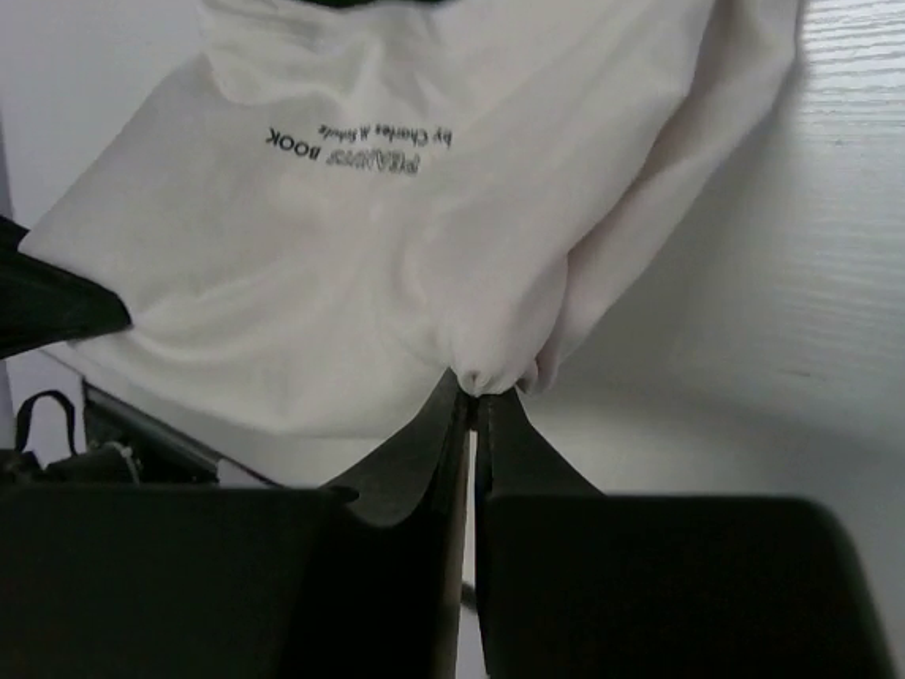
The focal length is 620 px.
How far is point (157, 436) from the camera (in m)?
0.514
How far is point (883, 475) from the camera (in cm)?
21.1
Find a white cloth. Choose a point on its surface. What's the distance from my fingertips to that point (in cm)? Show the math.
Where the fingertips would meet: at (480, 377), depth ≈ 14.9 cm
White cloth: at (367, 200), depth ≈ 22.7 cm
Forward = object depth - fingertip depth = 22.7 - 14.9 = 7.8 cm
Right of the fingertips ≈ -4.5 cm
Down from the fingertips ≈ -5.6 cm
Distance = √(forward² + right² + down²) = √(7.8² + (-4.5)² + (-5.6)²) = 10.6 cm
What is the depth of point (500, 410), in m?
0.109
